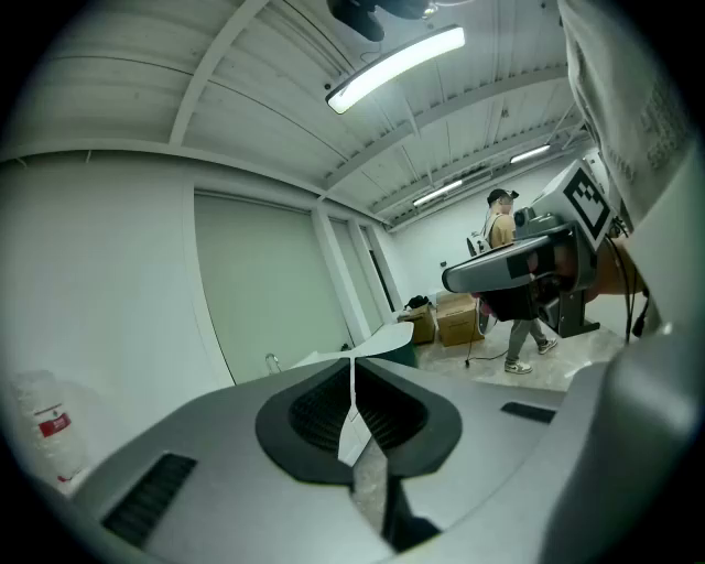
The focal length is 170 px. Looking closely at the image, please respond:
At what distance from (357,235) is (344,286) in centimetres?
135.2

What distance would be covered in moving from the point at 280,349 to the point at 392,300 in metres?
2.909

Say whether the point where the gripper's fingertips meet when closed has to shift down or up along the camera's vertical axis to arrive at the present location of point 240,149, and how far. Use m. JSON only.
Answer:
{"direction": "up", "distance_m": 1.291}

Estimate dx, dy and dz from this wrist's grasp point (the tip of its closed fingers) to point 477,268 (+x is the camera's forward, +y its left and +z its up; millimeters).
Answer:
(13, -101, 64)

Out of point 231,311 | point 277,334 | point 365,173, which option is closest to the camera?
point 231,311

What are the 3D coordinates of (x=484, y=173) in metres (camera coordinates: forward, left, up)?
(2.952, -3.187, 2.573)

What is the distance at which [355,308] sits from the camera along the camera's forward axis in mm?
2234

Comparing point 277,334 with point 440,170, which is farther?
point 440,170

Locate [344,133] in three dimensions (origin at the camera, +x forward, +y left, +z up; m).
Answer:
(1.489, 0.075, 1.622)

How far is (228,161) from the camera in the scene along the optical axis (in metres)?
1.068

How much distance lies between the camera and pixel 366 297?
9.486 ft

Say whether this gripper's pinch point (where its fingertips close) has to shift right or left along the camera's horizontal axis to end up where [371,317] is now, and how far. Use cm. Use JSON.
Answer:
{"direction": "right", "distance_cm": 34.8}

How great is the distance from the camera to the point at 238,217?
1.380 m

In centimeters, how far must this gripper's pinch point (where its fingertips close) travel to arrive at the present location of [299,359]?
159.8

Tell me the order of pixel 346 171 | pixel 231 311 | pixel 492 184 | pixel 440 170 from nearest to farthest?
pixel 231 311, pixel 346 171, pixel 440 170, pixel 492 184

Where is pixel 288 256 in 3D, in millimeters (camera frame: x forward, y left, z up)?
(1782, 702, 273)

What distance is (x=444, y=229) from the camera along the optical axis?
4.304 metres

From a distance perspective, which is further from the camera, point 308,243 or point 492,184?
point 492,184

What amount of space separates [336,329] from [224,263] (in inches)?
56.32

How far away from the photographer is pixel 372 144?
1739mm

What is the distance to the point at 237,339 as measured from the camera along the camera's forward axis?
42.48 inches

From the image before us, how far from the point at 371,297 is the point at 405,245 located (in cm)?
261.7

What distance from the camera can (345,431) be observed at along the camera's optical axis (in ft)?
2.721

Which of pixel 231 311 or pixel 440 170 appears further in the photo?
pixel 440 170

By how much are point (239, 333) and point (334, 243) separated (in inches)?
65.03

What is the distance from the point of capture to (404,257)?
16.147 ft

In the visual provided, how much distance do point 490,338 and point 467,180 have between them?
364.7cm
